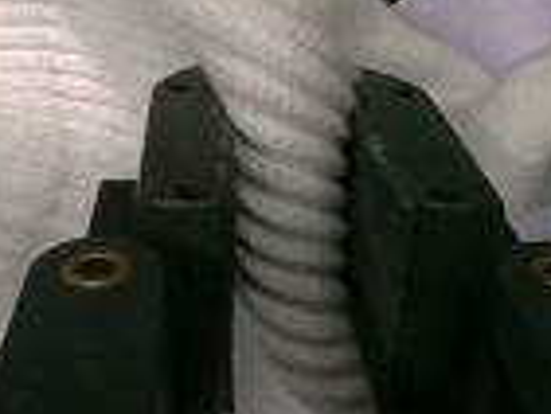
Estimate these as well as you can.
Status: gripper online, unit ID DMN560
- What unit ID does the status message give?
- The unit ID is DMN560.
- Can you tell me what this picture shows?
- A dark gripper's two jaws are on either side of a bunched, ribbed piece of white knit fabric.
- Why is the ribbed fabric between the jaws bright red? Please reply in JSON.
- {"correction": "The ribbed fabric between the jaws is not red", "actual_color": "white"}
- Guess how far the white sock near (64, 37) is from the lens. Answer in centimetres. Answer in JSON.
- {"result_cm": 12.3}
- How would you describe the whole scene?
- Seen close up, white knitted fabric with thick ribs is bunched between two dark gripper jaws. More pale fabric spreads out on the left, and a lavender surface shows at the upper right. The picture is rather dim and blurry.
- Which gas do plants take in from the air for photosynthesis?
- Carbon dioxide
